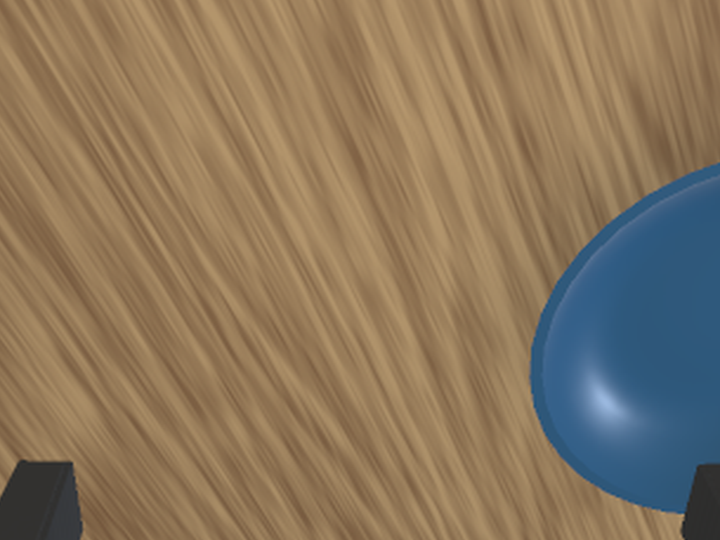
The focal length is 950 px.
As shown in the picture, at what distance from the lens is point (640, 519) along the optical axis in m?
0.28

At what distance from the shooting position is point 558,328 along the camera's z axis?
0.745 feet

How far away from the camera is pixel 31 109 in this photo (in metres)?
0.21

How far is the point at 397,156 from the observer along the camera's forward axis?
219 millimetres

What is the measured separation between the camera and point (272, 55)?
206mm

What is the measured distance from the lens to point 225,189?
0.22m

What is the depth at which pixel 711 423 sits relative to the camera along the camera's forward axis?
10.05 inches
